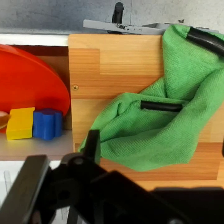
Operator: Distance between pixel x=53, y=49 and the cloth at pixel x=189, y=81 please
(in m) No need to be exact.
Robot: 0.19 m
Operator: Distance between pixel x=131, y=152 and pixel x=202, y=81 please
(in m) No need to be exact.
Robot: 0.12 m
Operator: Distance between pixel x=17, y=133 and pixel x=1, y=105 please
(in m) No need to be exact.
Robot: 0.05 m
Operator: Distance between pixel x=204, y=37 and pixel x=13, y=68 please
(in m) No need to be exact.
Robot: 0.25 m
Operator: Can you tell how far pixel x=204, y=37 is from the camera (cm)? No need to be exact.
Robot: 25 cm
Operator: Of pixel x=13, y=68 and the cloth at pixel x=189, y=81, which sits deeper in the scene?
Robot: Pixel x=13, y=68
